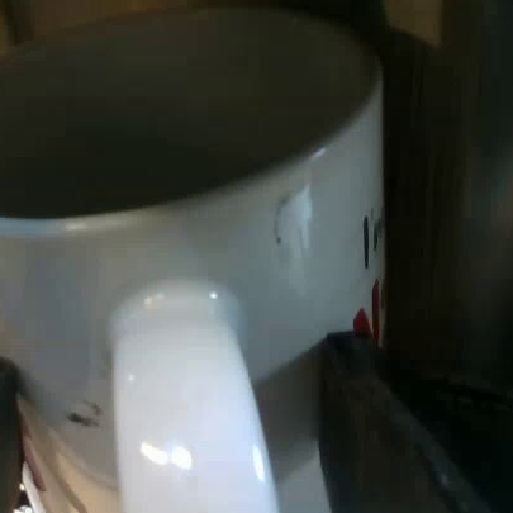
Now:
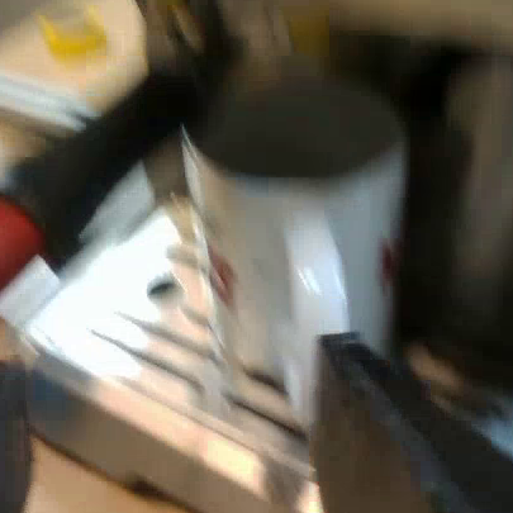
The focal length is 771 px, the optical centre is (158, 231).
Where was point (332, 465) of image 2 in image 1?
on the gripper
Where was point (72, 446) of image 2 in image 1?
out of view
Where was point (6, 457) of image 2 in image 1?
on the gripper
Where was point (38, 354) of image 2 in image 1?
out of view
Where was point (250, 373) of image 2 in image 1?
out of view
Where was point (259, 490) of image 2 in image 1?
out of view
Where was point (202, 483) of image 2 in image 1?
out of view
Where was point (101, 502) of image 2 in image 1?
out of view
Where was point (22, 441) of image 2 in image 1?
on the gripper
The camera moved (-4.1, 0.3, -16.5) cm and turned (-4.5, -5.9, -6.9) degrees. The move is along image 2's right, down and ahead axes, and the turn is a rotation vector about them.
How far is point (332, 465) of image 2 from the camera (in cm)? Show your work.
In image 1: it moves with the camera, so can't triangulate
Estimated depth ≈ 12.1 cm
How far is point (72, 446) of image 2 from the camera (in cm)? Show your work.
In image 1: out of view, so can't triangulate
Estimated depth ≈ 36.3 cm
